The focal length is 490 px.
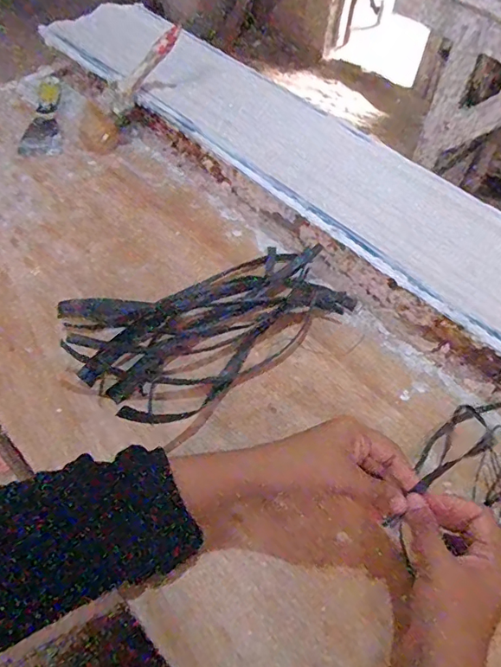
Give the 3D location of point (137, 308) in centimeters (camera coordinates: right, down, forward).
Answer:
(-12.2, -2.7, 52.5)

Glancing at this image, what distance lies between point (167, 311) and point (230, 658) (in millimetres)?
323

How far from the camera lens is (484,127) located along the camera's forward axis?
137.3cm

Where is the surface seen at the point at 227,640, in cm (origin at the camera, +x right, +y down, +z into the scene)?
(-1.7, 22.9, 36.4)

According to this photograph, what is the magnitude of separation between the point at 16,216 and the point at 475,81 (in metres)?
1.26

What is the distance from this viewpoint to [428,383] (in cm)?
52.0

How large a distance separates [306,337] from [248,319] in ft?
0.22

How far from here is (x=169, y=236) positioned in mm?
620

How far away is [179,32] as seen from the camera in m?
0.70

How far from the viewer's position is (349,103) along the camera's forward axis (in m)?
2.65

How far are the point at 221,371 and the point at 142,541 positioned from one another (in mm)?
182

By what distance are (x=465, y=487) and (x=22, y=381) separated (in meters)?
0.43

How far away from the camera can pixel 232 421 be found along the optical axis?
1.536 ft

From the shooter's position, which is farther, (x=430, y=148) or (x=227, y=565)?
(x=430, y=148)

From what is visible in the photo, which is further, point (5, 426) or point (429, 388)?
point (429, 388)

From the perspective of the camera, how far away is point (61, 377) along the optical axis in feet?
1.57

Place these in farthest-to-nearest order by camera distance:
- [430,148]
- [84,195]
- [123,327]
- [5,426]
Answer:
[430,148], [84,195], [123,327], [5,426]

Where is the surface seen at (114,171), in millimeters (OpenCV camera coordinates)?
(-192, -228, 690)

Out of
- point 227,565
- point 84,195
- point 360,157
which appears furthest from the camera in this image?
point 360,157

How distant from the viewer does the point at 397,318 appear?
22.22 inches

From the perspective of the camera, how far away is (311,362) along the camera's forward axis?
0.52 meters

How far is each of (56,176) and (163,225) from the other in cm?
17.8

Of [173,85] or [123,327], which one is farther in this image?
[173,85]
